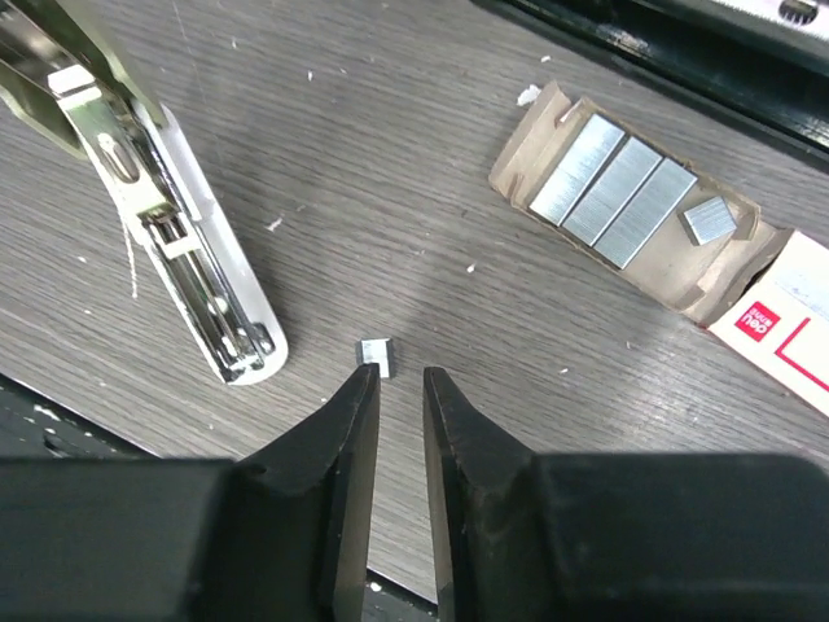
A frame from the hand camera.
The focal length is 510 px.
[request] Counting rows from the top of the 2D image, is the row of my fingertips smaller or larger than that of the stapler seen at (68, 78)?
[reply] larger
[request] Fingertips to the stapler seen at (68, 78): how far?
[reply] ~11.8 cm
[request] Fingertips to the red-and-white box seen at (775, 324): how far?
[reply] ~11.6 cm
